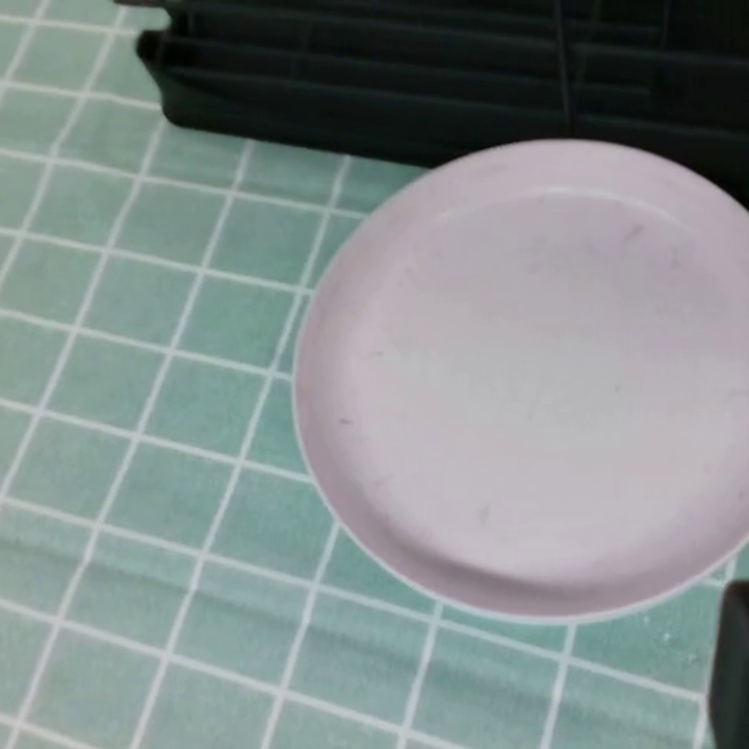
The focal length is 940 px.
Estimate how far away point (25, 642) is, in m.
0.386
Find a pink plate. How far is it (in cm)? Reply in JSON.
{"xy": [554, 381], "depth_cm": 37.5}
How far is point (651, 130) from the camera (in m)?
0.388
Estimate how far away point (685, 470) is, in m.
0.354
